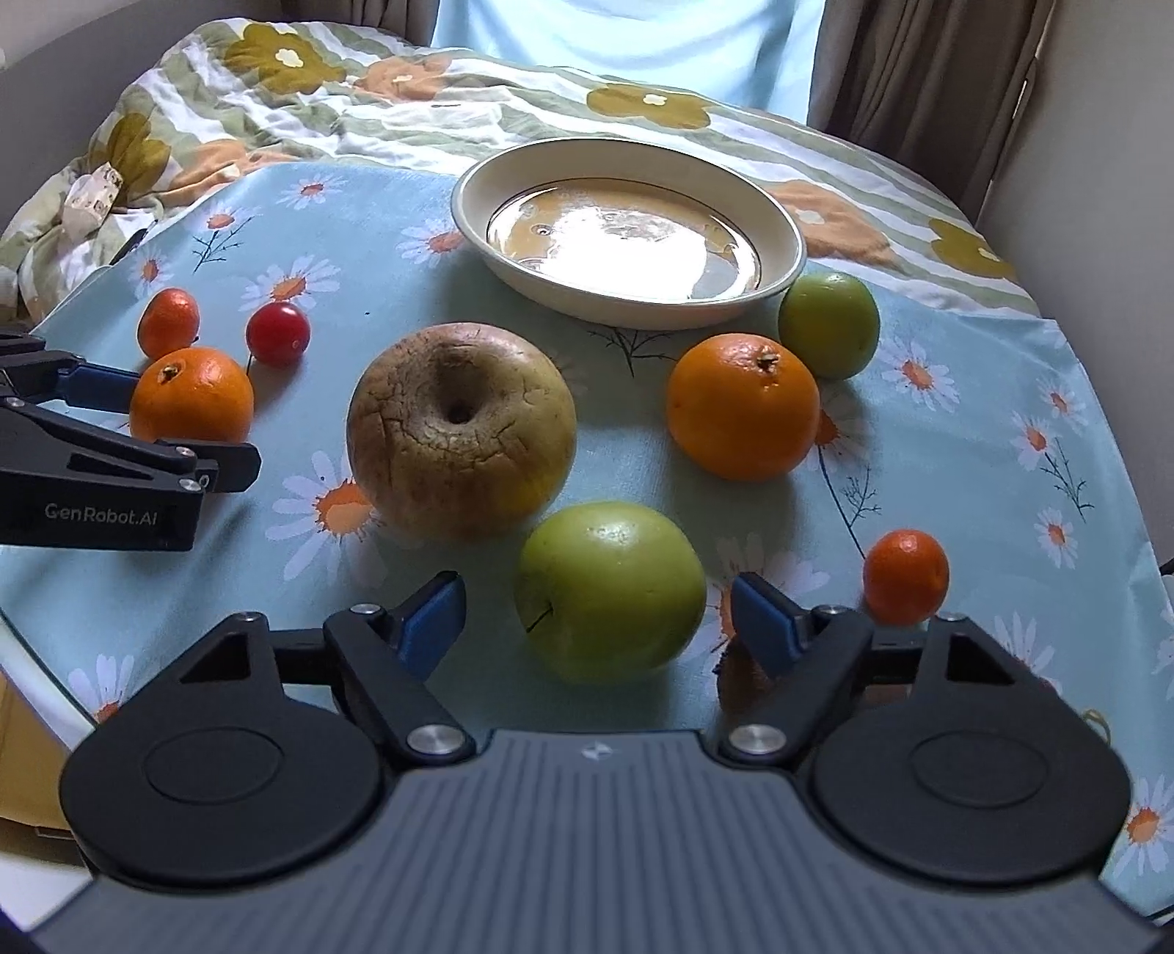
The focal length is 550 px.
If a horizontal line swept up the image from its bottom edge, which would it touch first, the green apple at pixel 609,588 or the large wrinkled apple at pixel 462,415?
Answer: the green apple
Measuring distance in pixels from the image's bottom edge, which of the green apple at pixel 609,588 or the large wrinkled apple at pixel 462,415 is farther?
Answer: the large wrinkled apple
